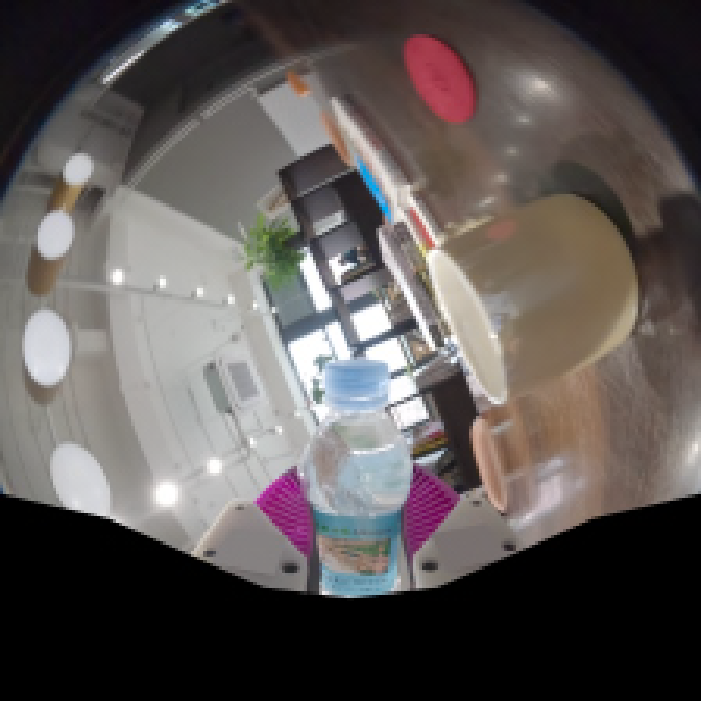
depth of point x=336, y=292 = 5.7 feet
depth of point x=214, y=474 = 11.1 feet
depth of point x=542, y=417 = 1.1 feet
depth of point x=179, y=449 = 10.0 feet
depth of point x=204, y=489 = 10.1 feet
